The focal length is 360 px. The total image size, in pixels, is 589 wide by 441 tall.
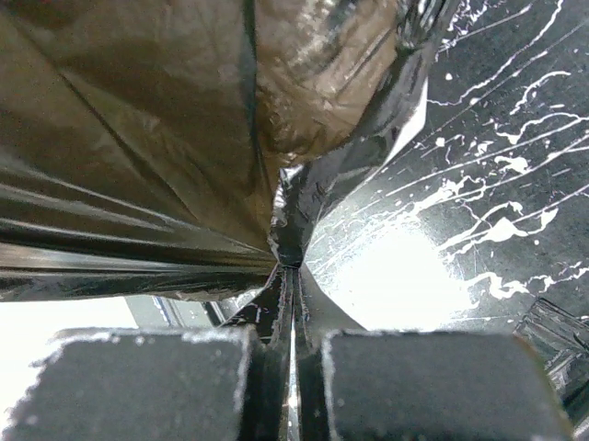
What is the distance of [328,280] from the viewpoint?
0.33 metres

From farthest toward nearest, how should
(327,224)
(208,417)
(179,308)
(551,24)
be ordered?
(179,308)
(327,224)
(551,24)
(208,417)

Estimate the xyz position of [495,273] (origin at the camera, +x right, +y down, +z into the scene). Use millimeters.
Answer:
(147, 36, 266)

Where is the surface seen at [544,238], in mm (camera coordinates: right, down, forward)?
(172, 10, 250)

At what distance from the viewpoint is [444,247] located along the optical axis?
28.2 cm

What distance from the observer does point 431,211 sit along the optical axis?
0.937ft

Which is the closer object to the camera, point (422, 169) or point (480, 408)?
point (480, 408)

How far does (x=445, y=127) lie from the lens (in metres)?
0.28

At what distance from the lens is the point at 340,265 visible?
1.071 feet

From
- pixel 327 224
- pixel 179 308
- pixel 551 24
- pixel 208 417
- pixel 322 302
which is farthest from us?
pixel 179 308

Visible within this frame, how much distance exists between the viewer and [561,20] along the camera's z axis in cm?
23.7

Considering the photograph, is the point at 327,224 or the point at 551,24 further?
the point at 327,224

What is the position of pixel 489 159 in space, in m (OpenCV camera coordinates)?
(0.140, -0.048, 0.263)

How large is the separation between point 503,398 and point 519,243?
0.27m

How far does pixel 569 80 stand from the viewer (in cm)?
23.7

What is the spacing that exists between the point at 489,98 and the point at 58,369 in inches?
11.72

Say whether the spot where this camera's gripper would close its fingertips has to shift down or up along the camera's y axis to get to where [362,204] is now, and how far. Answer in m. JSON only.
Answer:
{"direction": "up", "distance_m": 0.037}

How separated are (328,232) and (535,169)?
167 mm

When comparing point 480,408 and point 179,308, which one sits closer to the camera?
point 480,408

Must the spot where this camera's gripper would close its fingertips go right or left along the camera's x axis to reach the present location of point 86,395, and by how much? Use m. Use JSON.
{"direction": "left", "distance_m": 0.017}

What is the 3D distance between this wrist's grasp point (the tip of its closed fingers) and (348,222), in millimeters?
178

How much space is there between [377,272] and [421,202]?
70 millimetres

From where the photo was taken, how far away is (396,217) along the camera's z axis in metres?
0.30

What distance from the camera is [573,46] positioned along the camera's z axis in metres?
0.23

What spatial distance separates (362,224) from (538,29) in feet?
0.61

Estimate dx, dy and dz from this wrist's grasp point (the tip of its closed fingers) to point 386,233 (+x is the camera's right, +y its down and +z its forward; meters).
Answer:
(0.076, -0.011, 0.155)
